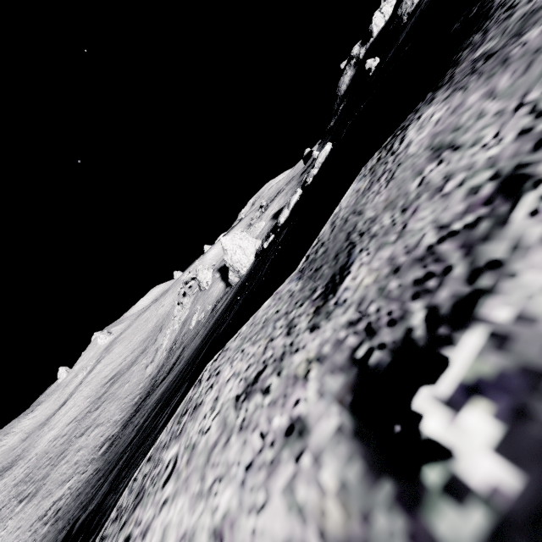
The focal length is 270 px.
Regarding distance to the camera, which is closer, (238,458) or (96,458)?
(238,458)

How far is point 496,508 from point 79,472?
28500mm

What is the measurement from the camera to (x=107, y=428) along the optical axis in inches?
926

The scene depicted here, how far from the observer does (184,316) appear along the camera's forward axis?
2689 centimetres

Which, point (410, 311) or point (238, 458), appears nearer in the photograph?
point (410, 311)

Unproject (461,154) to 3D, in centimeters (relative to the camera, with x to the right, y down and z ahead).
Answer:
(45, -27, 63)

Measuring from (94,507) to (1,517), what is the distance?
28630mm

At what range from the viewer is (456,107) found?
0.76m

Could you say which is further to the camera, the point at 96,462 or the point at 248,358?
the point at 96,462

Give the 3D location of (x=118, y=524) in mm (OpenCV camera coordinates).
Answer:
(-535, 893, 954)

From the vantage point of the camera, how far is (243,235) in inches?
739

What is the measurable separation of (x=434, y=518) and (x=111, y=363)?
170 feet

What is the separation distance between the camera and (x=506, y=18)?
0.86 m

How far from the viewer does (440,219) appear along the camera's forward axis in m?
0.55

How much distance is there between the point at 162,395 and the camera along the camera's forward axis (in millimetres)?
14688

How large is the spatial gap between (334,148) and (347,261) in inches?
431

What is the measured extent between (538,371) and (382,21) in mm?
38942

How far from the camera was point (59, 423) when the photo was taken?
119ft

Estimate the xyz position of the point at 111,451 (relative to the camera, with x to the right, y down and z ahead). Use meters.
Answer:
(-10.03, 11.36, 17.03)

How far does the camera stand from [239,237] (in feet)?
60.8

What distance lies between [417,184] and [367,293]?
35cm

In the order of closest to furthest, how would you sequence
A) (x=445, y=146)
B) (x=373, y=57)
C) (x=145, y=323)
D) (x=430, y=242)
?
(x=430, y=242) → (x=445, y=146) → (x=373, y=57) → (x=145, y=323)

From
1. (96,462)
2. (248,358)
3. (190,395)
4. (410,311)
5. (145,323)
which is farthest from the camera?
(145,323)
